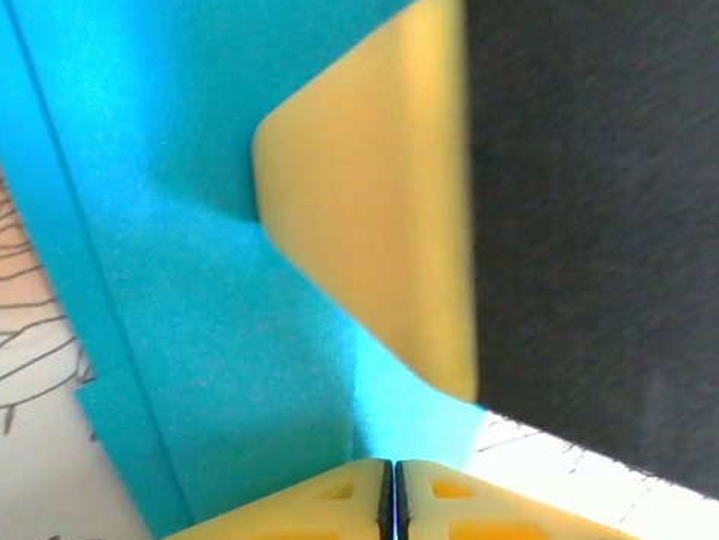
<question>How much distance separates the camera from the paper at pixel (196, 205)? Round it.</question>
<answer>3 inches</answer>
<question>Does the spot at pixel (256, 393) sit beyond the 7.7 inches mark from the camera?</question>
<answer>No</answer>
<question>How much distance lies between the spot at pixel (172, 91) and the spot at pixel (149, 478), point to point? Round it.</question>
<answer>2 inches</answer>
<question>Give me the range from the camera to the spot at pixel (363, 25). Round it.</question>
<answer>3 inches</answer>
<question>What's the distance to the spot at pixel (225, 84) from the camera position? Round it.</question>
<answer>3 inches</answer>
<question>For the spot at pixel (149, 478) and the spot at pixel (439, 216), whose distance to the camera is larger?</question>
<answer>The spot at pixel (149, 478)</answer>
<question>Tell me the distance from the camera to the spot at pixel (204, 25). Round it.</question>
<answer>3 inches</answer>
<question>Could you check if the spot at pixel (172, 91) is closer to the camera than 2 inches?</question>
<answer>No</answer>
